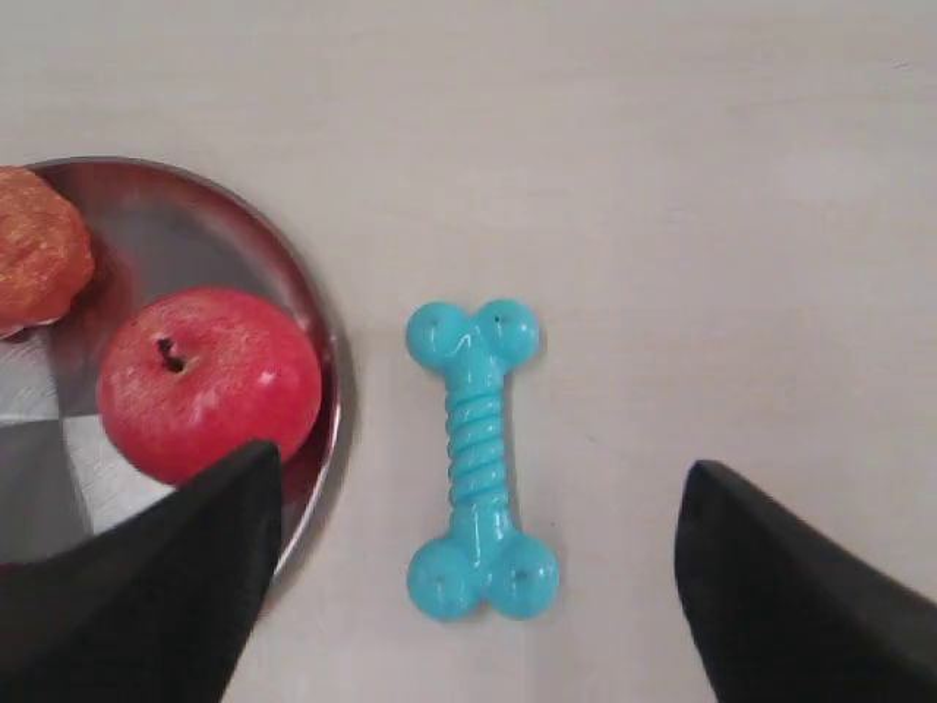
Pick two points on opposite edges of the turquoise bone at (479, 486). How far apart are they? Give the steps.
Actual size ≈ 12.2 cm
Edge pixels: (473, 313), (484, 604)
Size in the image = √((484 - 473)² + (604 - 313)²) = 291 px
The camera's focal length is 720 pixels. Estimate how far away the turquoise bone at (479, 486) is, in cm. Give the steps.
Depth = focal length · actual size / size in the image = 720 · 12.2 / 291 = 30.2 cm
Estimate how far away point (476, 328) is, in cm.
32.1
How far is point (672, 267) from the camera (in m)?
0.356
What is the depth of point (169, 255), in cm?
36.2
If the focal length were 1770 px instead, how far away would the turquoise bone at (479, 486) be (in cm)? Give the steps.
Depth = focal length · actual size / size in the image = 1770 · 12.2 / 291 = 74.2 cm
